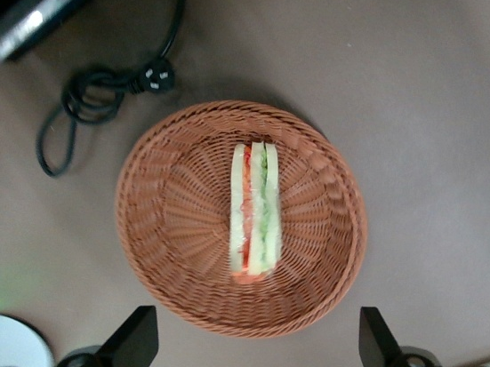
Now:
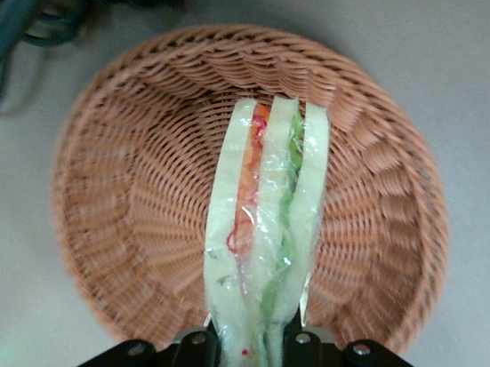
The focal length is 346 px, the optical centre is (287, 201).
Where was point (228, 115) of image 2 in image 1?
[222, 151]
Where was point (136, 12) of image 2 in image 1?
[153, 95]
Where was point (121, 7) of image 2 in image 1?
[143, 94]
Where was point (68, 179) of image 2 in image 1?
[125, 207]
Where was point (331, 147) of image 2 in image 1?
[288, 161]
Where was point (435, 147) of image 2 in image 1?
[353, 150]
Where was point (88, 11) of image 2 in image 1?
[122, 99]
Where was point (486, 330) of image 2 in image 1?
[414, 263]
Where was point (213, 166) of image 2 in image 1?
[217, 183]
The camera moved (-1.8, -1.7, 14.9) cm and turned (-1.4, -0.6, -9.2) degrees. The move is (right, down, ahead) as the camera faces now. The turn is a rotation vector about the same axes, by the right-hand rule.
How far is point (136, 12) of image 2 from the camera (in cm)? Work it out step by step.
In image 1: (153, 95)
Lens distortion: small
Corrected for the turn = (153, 95) rotated by (1.4, 0.6, 9.2) degrees = (175, 66)
Parallax in y = 66 - 12 = 54 px
Pixels from centre = 66 - 201 = -135 px
Depth = (focal length · move down - pixels from centre · move ahead) / parallax = (346 · (-1.7) - (-135) · 14.9) / 54 = (-588.2 - (-2011.5)) / 54 = 1423.3 / 54 = 26.4 cm
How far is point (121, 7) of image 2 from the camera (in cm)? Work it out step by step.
In image 1: (143, 94)
Lens distortion: small
Corrected for the turn = (143, 94) rotated by (1.4, 0.6, 9.2) degrees = (166, 64)
Parallax in y = 64 - 7 = 57 px
Pixels from centre = 64 - 201 = -137 px
Depth = (focal length · move down - pixels from centre · move ahead) / parallax = (346 · (-1.7) - (-137) · 14.9) / 57 = (-588.2 - (-2041.3)) / 57 = 1453.1 / 57 = 25.5 cm
